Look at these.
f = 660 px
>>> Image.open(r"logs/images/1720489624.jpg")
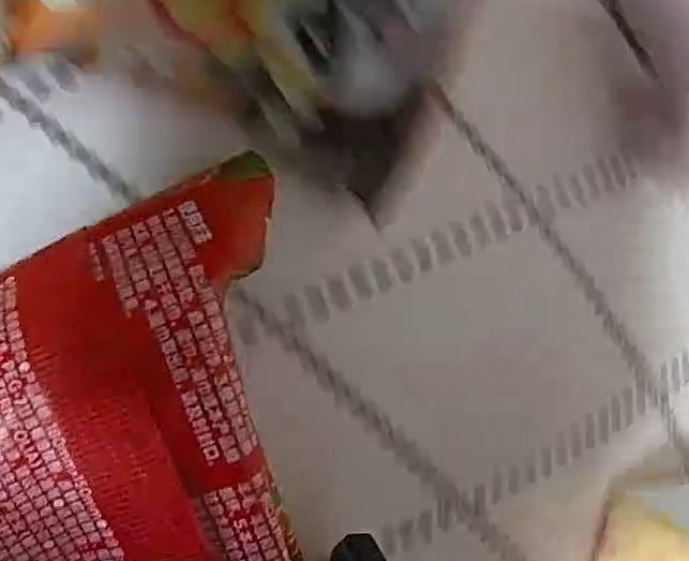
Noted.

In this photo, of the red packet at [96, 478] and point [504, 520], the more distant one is point [504, 520].
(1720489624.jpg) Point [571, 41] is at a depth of 0.127 m.
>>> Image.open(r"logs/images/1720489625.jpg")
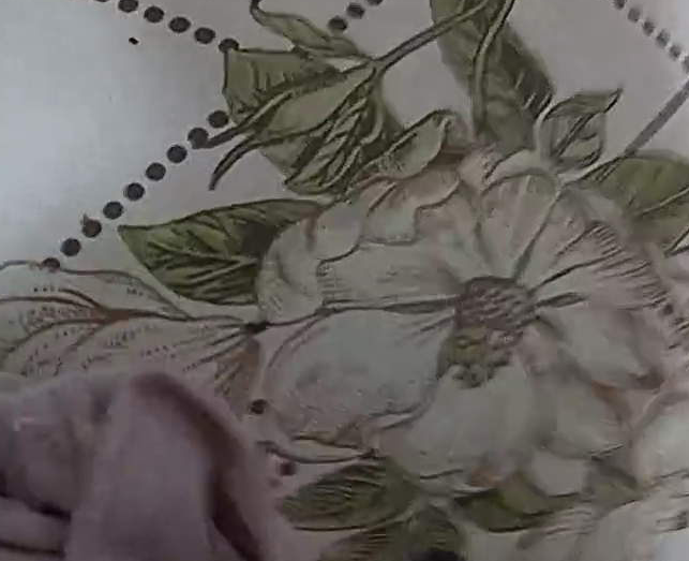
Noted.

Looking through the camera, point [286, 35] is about 0.105 m away.
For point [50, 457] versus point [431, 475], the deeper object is point [431, 475].
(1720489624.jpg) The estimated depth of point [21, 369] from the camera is 0.075 m.
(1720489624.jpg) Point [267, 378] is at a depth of 0.110 m.
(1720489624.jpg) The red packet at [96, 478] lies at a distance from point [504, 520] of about 0.089 m.
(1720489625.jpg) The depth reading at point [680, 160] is 0.132 m.
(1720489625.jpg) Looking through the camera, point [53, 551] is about 0.084 m away.
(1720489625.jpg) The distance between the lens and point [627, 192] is 0.128 m.
